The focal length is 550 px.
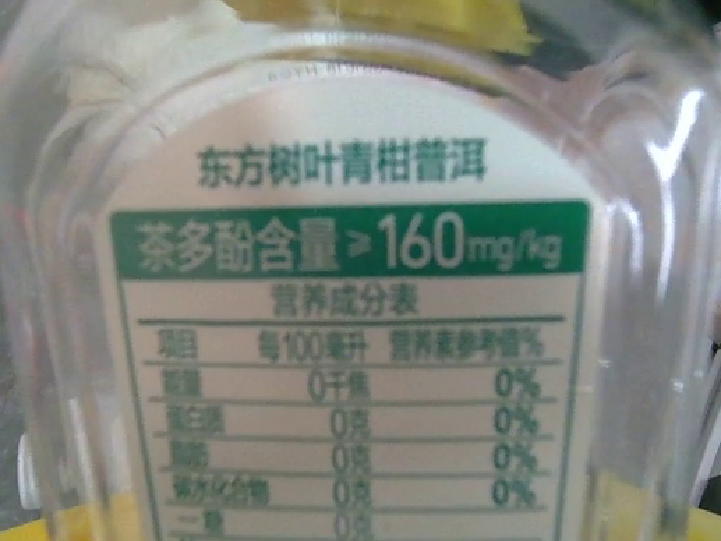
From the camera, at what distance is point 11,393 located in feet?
1.061

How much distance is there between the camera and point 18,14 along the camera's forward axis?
496mm

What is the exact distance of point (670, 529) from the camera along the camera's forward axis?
66 millimetres

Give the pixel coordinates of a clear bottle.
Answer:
(350, 301)

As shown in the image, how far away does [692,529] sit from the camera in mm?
66

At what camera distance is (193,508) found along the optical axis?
52 millimetres

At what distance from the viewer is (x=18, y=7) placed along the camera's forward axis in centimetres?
50.1

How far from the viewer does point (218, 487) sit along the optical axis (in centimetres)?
5.2
